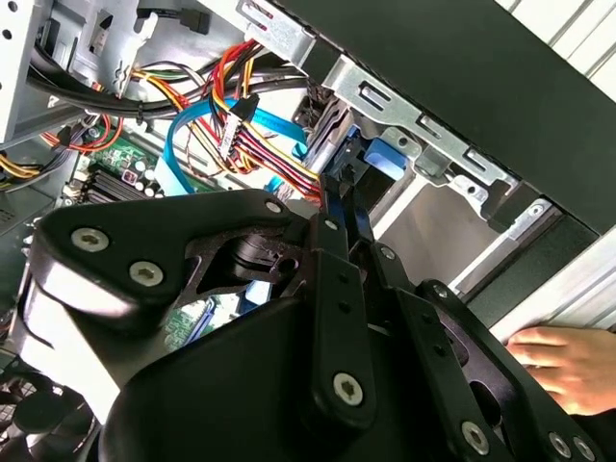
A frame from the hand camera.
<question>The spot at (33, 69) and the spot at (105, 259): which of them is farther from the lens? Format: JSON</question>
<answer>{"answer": "spot at (33, 69)"}</answer>
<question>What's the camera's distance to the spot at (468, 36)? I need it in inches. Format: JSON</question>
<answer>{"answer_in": 4.6}</answer>
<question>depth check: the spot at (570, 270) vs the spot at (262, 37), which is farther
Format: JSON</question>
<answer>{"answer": "spot at (570, 270)"}</answer>
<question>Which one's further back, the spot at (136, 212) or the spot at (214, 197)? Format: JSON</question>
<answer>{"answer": "spot at (214, 197)"}</answer>
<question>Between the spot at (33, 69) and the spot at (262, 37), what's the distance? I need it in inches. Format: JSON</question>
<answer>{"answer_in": 5.5}</answer>
